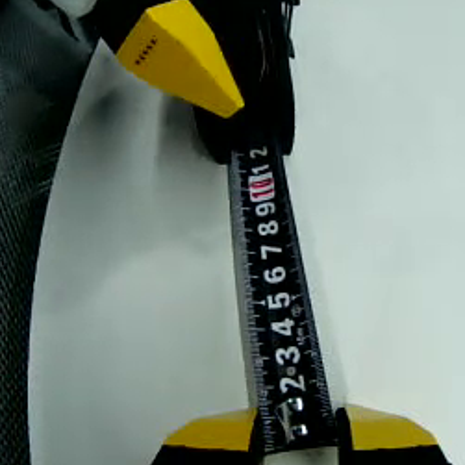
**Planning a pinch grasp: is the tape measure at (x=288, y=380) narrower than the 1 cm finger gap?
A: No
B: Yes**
A

